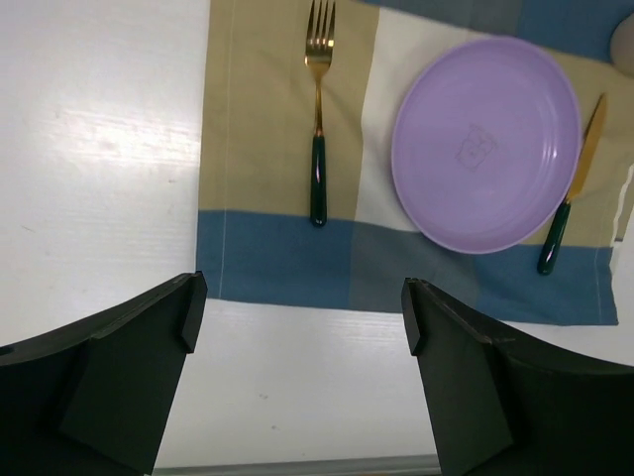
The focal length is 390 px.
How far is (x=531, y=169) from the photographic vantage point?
0.398 metres

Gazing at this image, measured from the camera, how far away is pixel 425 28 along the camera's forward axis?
1.144 feet

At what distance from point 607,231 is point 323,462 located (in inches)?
16.47

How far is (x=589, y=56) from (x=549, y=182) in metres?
0.132

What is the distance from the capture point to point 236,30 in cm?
31.8

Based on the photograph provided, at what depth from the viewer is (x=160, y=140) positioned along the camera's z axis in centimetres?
32.9

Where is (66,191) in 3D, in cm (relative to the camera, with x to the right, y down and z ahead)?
(-21.0, -4.2, 32.4)

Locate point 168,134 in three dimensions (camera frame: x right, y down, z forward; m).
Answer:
(-0.126, -0.091, 0.329)

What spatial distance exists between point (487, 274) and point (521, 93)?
184 mm

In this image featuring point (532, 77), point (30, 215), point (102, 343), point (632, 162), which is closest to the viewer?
point (102, 343)

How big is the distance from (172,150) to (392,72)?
207 millimetres

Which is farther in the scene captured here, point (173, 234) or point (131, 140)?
point (173, 234)

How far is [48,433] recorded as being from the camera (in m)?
0.070

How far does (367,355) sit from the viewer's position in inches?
16.44

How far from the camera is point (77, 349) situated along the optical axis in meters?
0.079

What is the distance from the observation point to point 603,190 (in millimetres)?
425

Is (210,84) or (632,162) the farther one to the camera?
(632,162)
